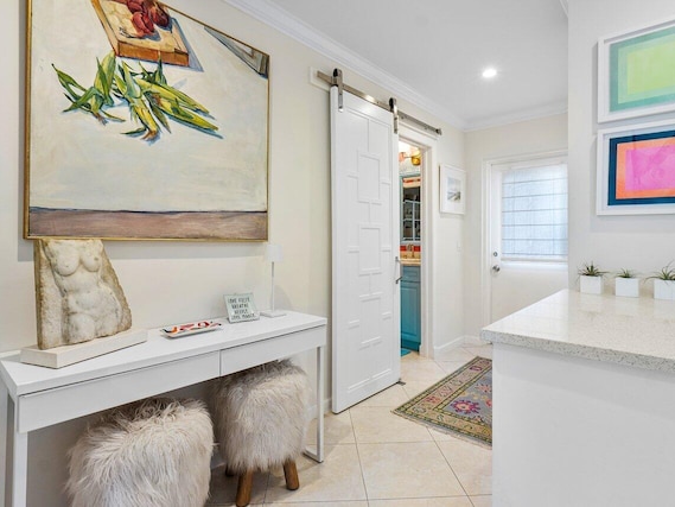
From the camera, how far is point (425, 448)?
212 cm

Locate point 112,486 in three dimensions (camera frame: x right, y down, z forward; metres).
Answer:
(-0.73, 0.75, 1.17)

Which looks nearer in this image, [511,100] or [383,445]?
[383,445]

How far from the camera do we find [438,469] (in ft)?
6.29

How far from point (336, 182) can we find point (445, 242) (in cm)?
190

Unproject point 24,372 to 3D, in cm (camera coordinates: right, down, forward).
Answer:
(-98, 37, 114)

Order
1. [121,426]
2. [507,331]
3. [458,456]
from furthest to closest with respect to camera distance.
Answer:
1. [458,456]
2. [121,426]
3. [507,331]

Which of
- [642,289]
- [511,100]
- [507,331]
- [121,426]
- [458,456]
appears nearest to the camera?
[507,331]

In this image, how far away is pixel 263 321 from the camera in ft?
6.23

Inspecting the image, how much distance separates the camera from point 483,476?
1853mm

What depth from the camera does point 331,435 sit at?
226 cm

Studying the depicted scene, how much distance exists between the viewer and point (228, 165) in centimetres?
195

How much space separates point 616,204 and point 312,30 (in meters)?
2.03

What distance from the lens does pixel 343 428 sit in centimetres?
235

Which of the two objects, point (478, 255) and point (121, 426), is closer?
point (121, 426)

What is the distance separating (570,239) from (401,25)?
5.45 feet

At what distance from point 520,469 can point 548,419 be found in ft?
0.56

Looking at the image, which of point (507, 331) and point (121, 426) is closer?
point (507, 331)

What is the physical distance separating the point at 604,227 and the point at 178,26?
7.54ft

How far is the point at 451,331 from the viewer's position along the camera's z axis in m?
4.06

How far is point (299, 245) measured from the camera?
2360 mm

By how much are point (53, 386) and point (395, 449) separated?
1.74 meters

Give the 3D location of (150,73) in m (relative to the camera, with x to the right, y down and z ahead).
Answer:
(-0.86, -0.83, 1.66)
